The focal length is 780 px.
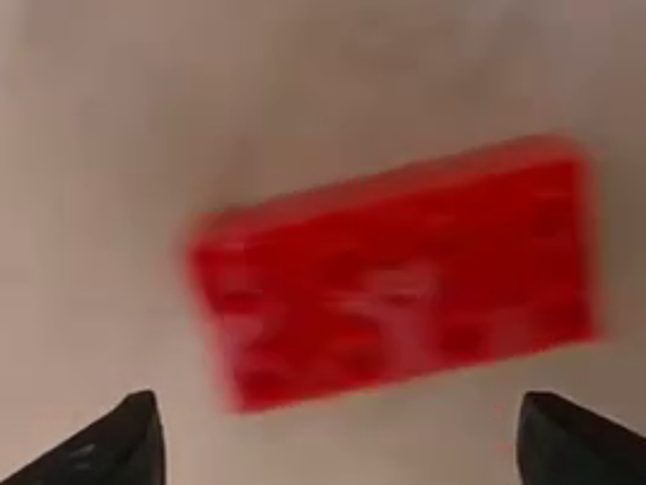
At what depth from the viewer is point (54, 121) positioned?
5.18 inches

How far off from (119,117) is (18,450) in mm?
71

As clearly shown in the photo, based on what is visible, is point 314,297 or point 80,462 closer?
point 80,462

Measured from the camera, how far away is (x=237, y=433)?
5.94 inches

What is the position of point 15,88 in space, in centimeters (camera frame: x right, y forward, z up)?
(-5.2, 13.0, 2.6)

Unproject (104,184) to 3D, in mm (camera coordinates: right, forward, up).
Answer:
(-38, 135, 10)

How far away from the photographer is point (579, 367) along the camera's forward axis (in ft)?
0.487

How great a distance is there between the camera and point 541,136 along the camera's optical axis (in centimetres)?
13.5

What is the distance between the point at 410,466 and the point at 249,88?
0.079 meters

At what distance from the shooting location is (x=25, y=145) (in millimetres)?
133

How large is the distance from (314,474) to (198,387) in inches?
1.17

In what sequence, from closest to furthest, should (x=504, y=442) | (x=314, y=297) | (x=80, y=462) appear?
(x=80, y=462) < (x=314, y=297) < (x=504, y=442)

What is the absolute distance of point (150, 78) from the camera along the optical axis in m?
0.130

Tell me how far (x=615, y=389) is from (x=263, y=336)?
0.235ft

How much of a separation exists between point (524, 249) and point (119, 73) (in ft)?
0.232

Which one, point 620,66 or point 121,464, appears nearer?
point 121,464

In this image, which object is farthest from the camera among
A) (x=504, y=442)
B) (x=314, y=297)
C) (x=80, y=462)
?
(x=504, y=442)

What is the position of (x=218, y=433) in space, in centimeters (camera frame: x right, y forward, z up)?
(-2.1, 15.1, -3.8)

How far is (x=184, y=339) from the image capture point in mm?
145

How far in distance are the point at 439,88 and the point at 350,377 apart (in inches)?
1.95

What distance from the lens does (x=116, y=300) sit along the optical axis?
142 millimetres

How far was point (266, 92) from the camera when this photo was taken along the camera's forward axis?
0.131 m

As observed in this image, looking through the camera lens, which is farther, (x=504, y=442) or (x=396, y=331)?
(x=504, y=442)
